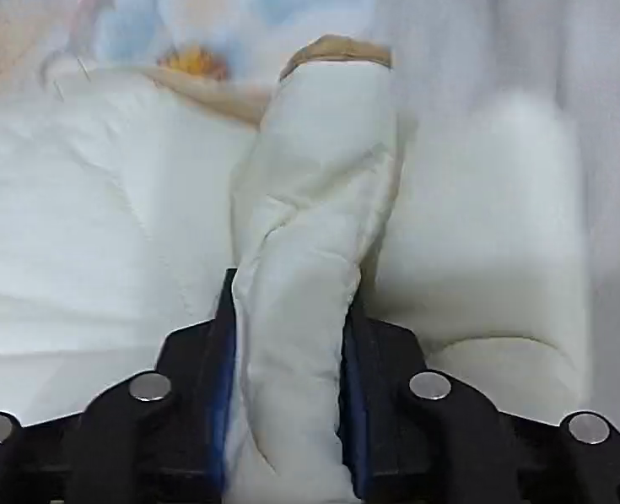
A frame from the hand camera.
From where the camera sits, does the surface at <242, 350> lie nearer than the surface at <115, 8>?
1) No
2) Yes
2) Yes

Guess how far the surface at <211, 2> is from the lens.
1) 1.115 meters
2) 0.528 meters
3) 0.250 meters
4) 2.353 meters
3) 0.250 meters

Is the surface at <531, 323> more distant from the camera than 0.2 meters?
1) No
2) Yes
1) No

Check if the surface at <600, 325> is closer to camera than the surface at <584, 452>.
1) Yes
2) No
2) No

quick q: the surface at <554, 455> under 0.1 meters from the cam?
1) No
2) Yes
2) Yes

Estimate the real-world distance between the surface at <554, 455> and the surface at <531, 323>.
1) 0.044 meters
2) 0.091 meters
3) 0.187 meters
1) 0.044 meters

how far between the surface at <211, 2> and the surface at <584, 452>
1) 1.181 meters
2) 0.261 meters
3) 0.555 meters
2) 0.261 meters

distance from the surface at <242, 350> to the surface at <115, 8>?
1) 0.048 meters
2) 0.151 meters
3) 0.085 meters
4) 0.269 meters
4) 0.269 meters

